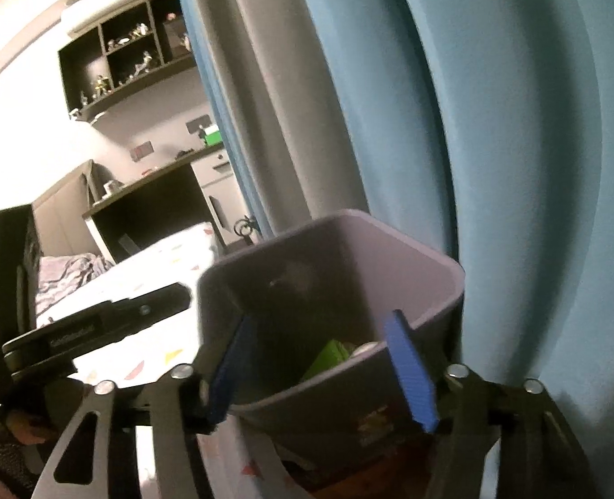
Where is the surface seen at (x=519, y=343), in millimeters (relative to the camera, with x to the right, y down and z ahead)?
(163, 72, 156)

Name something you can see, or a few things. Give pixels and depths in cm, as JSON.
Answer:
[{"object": "green packet", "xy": [330, 356], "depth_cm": 42.1}, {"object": "dark desk", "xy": [149, 200], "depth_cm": 150.8}, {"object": "bin", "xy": [426, 291], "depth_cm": 26.3}]

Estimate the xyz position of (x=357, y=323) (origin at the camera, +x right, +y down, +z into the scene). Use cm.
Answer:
(8.5, 12.6, 45.5)

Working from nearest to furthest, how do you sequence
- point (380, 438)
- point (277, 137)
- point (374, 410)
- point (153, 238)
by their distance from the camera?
point (374, 410) → point (380, 438) → point (277, 137) → point (153, 238)

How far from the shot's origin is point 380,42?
174 mm

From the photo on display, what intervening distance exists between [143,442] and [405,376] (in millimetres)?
247

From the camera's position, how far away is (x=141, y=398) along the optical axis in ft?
0.213

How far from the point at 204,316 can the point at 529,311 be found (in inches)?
11.23

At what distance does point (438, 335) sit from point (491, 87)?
19.0cm

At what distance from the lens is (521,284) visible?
0.138 m

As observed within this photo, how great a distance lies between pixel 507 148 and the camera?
11.1cm

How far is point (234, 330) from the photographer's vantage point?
9.7cm

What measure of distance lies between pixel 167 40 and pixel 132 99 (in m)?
0.509

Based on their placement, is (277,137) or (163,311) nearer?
(163,311)

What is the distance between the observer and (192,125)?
1724mm

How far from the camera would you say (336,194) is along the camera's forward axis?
1.273 feet

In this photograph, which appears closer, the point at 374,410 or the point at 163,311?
the point at 163,311

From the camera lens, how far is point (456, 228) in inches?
9.04
